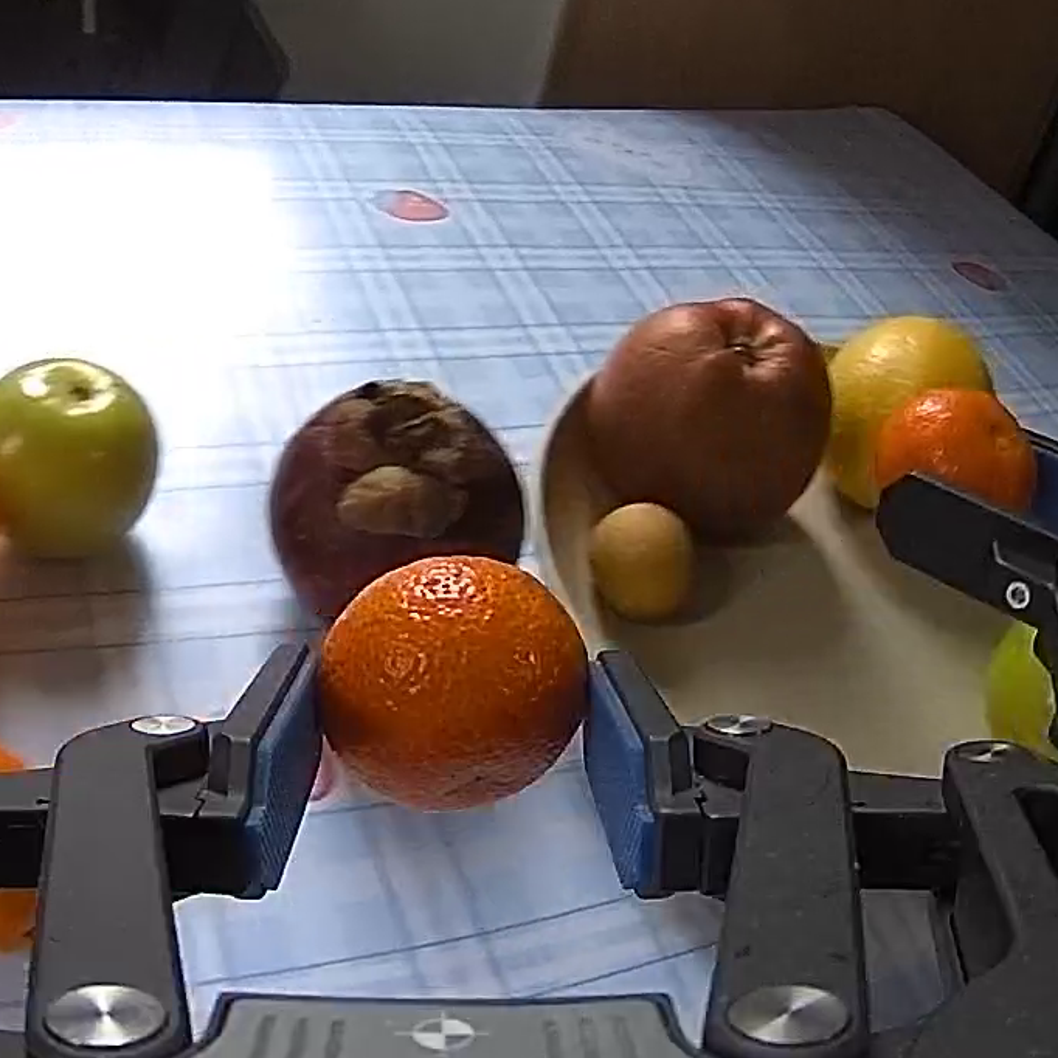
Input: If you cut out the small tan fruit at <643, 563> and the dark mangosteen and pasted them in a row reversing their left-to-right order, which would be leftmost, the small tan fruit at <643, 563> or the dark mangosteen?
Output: The small tan fruit
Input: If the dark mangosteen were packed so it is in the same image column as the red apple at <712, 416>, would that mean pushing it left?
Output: No
